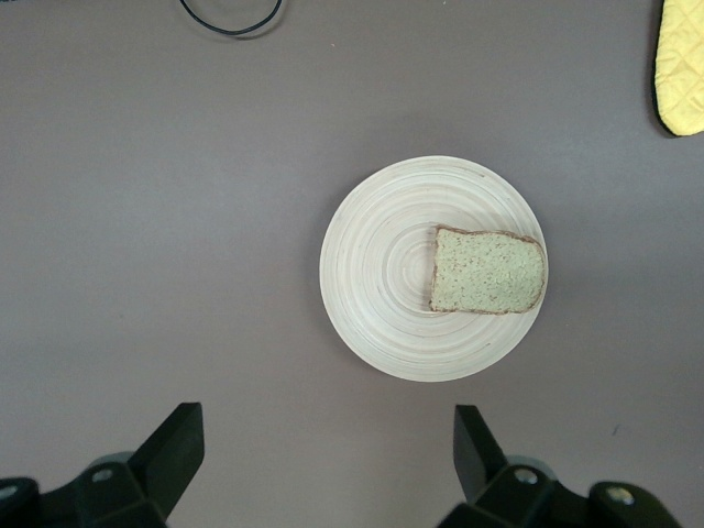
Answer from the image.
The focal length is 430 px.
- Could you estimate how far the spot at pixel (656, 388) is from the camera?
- 0.618 m
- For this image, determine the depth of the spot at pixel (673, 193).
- 0.581 m
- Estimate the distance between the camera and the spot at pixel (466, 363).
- 0.592 m
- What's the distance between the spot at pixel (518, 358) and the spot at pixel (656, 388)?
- 0.206 m
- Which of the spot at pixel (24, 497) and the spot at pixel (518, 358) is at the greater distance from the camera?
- The spot at pixel (518, 358)
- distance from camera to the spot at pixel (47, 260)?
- 0.615 m
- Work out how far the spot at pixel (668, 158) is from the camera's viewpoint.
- 0.575 m
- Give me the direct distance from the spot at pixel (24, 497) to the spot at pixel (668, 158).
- 0.722 m
